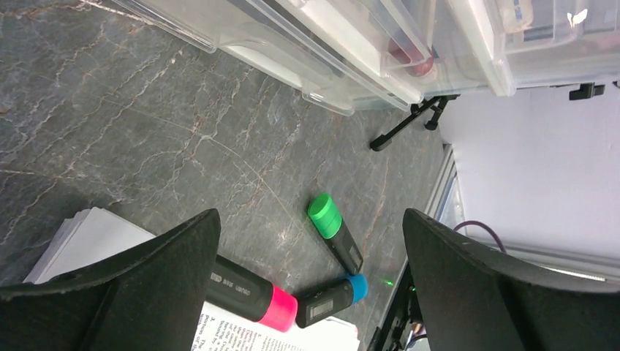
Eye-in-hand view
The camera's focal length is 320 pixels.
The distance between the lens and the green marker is 10.4 inches.
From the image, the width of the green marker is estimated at 0.9 inches.
